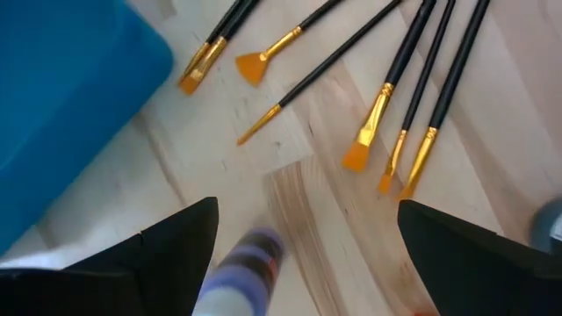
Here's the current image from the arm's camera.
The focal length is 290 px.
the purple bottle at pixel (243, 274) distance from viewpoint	131 millimeters
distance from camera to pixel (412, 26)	174 millimeters
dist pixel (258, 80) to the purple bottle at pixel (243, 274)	121 millimeters
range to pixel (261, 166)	193 millimeters
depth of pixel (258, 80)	189 millimeters
